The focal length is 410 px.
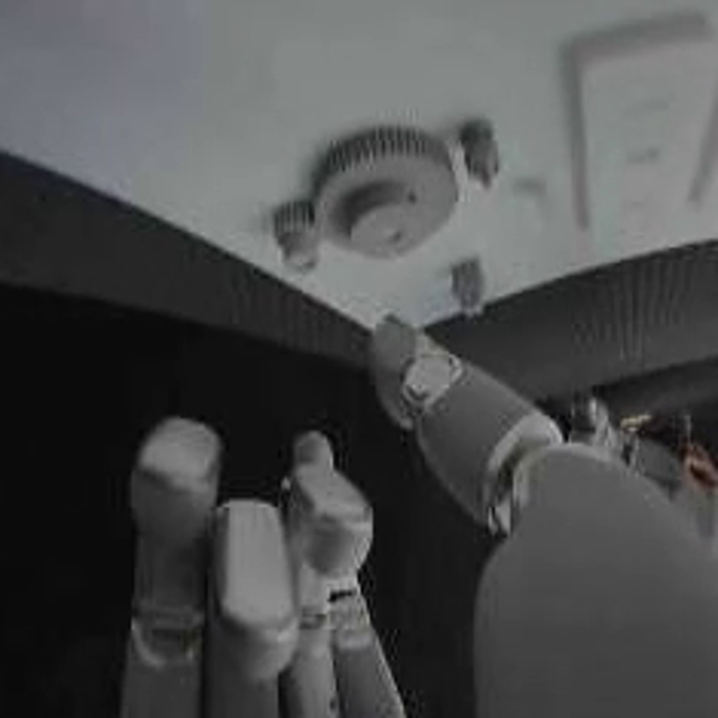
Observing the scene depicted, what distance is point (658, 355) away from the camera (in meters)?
0.482

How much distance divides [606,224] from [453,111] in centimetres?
12.0

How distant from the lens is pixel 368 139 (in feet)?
0.507

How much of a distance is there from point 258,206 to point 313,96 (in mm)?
55

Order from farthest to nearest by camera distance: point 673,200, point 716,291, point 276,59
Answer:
1. point 716,291
2. point 673,200
3. point 276,59

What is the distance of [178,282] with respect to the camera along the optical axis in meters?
0.224

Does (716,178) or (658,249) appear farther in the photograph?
(658,249)

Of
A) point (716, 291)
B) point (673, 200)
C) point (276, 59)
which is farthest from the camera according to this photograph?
point (716, 291)

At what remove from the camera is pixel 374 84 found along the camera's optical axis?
135 millimetres

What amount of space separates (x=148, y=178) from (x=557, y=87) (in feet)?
0.499

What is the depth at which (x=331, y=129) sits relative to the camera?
0.152m

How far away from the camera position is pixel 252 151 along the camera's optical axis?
6.04 inches

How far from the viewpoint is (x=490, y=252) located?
23.9 centimetres

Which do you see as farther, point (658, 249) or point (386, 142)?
point (658, 249)

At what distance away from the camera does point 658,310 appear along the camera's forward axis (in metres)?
0.340

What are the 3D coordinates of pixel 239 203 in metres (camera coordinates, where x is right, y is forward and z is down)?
(-0.052, 0.177, -0.056)

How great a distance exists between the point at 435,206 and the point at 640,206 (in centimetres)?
12.0

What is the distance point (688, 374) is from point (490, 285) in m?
1.221

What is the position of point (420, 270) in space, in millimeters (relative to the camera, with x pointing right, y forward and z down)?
(36, 253, -44)

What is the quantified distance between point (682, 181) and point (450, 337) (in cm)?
22.5

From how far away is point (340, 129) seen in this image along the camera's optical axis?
5.97 inches

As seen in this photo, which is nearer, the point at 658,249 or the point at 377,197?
the point at 377,197

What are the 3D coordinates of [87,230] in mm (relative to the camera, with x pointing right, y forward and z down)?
(-121, 166, -53)
